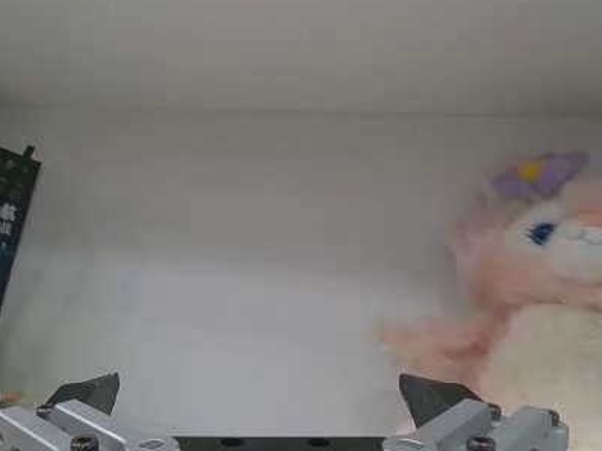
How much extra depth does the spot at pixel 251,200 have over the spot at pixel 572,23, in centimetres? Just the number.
19.0
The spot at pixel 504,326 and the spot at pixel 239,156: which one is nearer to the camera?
spot at pixel 504,326
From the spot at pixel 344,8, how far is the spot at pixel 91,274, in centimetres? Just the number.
38.2
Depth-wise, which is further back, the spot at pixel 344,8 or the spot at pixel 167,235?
spot at pixel 167,235
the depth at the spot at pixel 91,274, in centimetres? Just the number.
61.3
